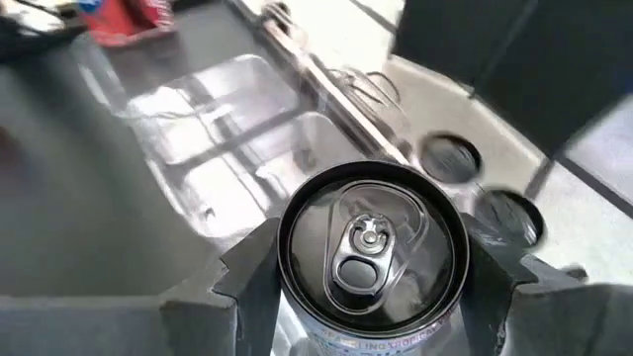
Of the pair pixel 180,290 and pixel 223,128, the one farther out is pixel 223,128.
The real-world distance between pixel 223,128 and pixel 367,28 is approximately 77 inches.
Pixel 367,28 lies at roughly 84 inches from the camera.
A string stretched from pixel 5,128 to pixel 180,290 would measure 22 inches.
